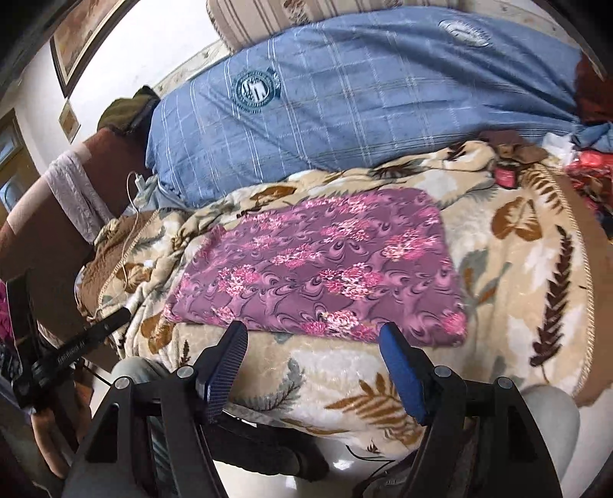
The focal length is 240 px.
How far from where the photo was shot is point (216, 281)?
0.32 m

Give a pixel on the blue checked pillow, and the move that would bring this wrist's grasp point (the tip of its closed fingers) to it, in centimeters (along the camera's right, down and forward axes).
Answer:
(344,102), offset (8.1, -41.7, 33.1)

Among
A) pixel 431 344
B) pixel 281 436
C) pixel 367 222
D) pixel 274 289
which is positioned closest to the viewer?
pixel 431 344

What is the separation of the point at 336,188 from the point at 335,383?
0.39 metres

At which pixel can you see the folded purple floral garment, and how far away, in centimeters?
(318, 271), 28.8 centimeters

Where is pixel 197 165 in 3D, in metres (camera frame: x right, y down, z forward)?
(-0.356, -0.308, 0.636)

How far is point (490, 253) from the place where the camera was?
265 millimetres

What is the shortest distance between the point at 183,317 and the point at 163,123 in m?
0.71

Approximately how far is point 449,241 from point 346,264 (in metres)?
0.15

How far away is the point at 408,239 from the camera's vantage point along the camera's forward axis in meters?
0.29

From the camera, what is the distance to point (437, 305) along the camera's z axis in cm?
22.6

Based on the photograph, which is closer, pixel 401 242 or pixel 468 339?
pixel 468 339

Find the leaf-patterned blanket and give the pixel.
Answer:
(508, 269)

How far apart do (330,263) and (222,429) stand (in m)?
0.37

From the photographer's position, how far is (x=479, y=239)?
283 millimetres

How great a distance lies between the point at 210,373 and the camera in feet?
0.24

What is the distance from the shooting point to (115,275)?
466mm

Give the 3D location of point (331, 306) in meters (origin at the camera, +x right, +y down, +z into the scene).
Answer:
(0.024, 0.047, 0.250)

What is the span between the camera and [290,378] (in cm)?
27.5

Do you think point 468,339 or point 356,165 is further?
point 356,165
